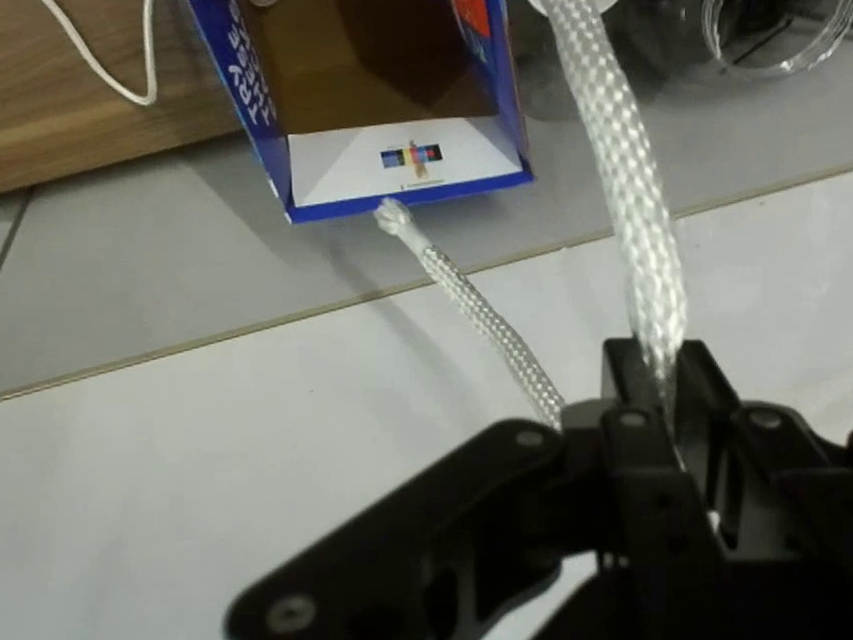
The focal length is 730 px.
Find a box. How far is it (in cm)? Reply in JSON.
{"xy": [363, 67], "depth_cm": 64.9}
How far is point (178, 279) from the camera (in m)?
0.572
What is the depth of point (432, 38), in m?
0.653
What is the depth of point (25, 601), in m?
0.399
